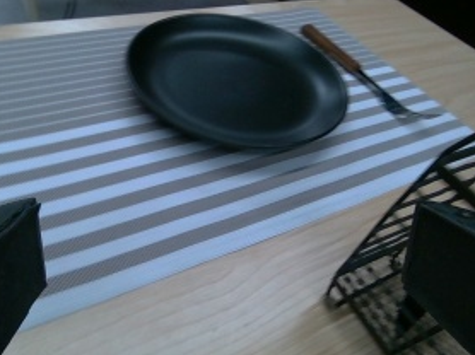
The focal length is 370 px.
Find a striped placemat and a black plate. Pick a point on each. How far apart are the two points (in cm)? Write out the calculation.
Striped placemat: at (158, 200), depth ≈ 27.2 cm
Black plate: at (231, 79), depth ≈ 37.1 cm
Gap across the image ≈ 13.5 cm
Depth gap = 37.1 - 27.2 = 9.9 cm
Total distance = sqrt(gap across the image^2 + depth gap^2) = sqrt(13.5^2 + 9.9^2) = 16.7 cm
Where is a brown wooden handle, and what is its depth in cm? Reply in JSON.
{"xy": [308, 29], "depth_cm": 46.0}
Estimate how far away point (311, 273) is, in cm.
25.1
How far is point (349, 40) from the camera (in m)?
0.476
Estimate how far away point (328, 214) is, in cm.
28.6
